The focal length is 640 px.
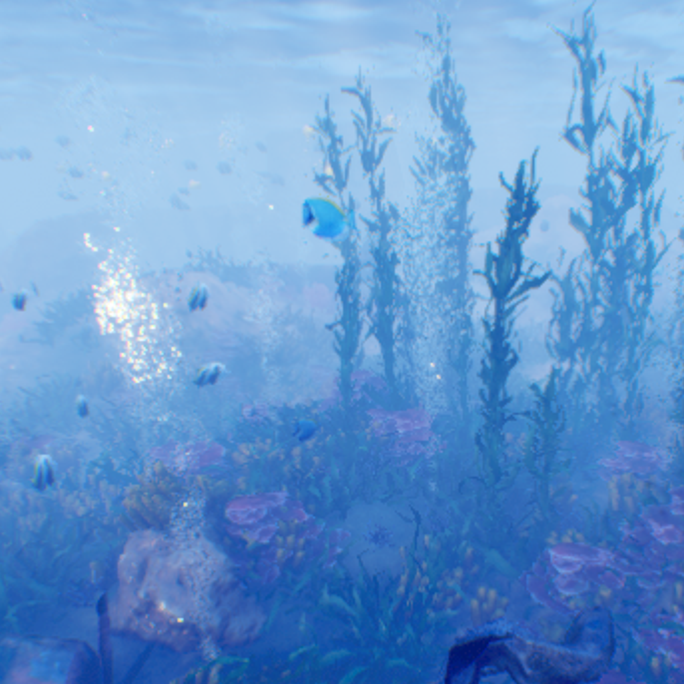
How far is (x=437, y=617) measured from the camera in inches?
369

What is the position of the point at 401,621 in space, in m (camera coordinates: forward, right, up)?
(9.26, 0.94, -4.37)

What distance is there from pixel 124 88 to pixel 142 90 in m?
1.14

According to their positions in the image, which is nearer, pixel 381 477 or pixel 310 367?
pixel 381 477

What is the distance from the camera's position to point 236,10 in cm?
2732

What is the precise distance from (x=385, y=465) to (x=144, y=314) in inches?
509

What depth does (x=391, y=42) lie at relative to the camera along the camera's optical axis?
32427mm

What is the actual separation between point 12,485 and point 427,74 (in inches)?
1324

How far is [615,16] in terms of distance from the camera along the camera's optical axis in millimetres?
28281

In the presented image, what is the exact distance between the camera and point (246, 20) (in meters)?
28.7

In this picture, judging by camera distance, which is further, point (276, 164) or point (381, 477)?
point (276, 164)

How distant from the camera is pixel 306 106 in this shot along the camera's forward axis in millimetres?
51451

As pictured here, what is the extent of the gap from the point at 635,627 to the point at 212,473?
8014mm

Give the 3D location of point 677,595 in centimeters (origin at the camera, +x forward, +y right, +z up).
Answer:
(788, 461, -348)

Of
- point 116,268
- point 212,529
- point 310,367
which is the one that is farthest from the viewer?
point 116,268

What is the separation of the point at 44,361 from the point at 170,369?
13.9ft

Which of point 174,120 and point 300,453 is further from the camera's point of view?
point 174,120

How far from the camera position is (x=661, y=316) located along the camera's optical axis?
2187cm

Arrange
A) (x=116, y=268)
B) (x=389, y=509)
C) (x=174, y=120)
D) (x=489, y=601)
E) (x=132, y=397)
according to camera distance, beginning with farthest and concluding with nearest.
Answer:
(x=174, y=120)
(x=116, y=268)
(x=132, y=397)
(x=389, y=509)
(x=489, y=601)

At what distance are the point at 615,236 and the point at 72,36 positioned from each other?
26760 mm

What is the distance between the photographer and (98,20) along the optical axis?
93.9 feet

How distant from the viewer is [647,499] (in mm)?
9952

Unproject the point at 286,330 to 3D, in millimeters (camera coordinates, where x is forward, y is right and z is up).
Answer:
(23109, -1824, 178)
